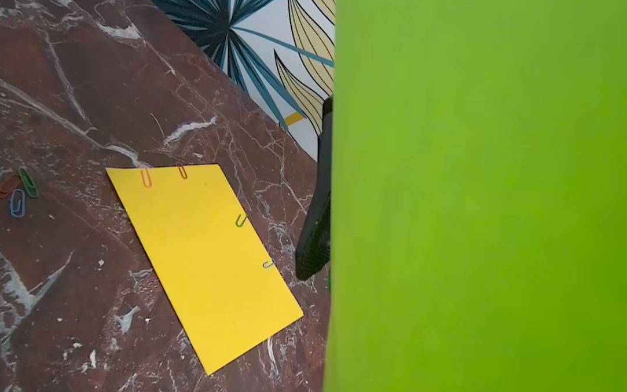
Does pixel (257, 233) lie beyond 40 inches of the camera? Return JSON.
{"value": false}

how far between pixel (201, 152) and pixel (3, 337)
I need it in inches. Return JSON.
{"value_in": 11.7}

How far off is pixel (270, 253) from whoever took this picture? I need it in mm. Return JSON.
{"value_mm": 498}

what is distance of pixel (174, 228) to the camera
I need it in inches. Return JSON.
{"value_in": 16.3}

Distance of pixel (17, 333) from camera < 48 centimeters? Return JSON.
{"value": true}

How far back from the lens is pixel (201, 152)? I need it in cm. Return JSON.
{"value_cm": 51.9}

